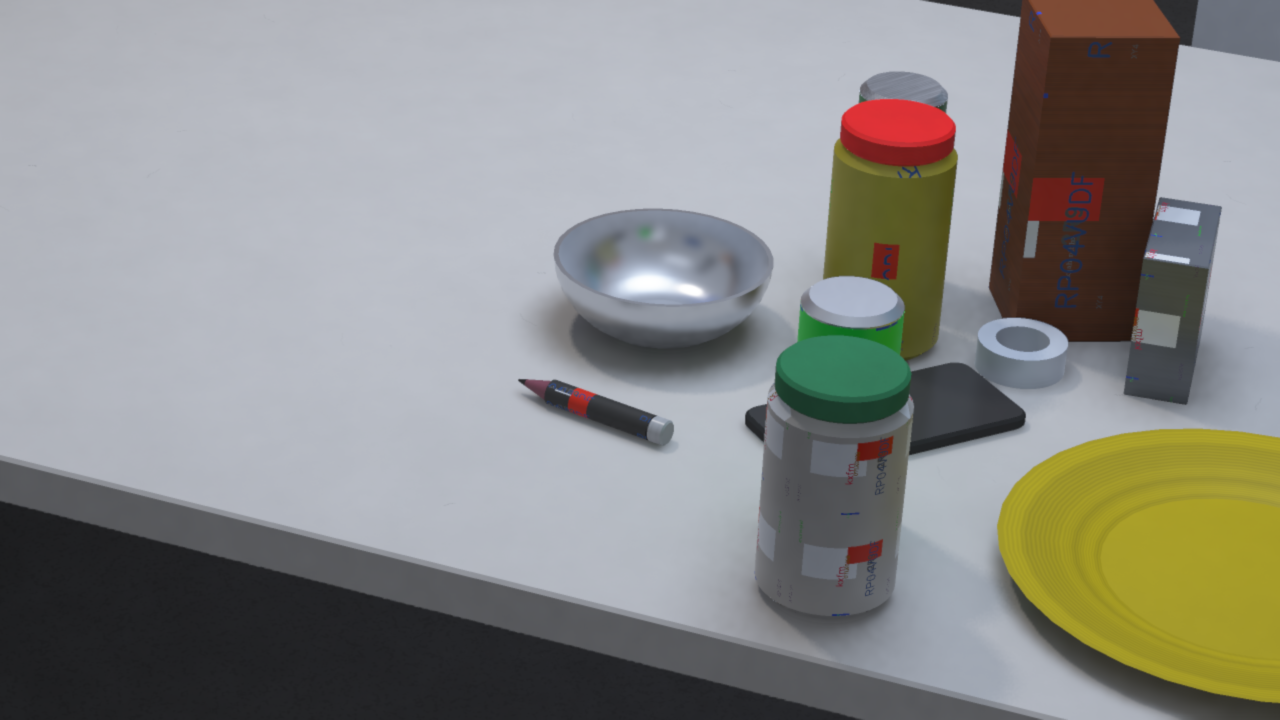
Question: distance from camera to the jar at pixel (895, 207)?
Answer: 1.54 m

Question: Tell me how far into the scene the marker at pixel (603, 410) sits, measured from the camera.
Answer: 1.50 m

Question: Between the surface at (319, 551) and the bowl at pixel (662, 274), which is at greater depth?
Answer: The bowl at pixel (662, 274)

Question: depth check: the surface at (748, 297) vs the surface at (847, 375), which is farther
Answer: The surface at (748, 297)

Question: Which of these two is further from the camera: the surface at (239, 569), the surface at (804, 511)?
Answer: The surface at (239, 569)

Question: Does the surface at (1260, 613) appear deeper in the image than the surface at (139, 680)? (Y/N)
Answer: N

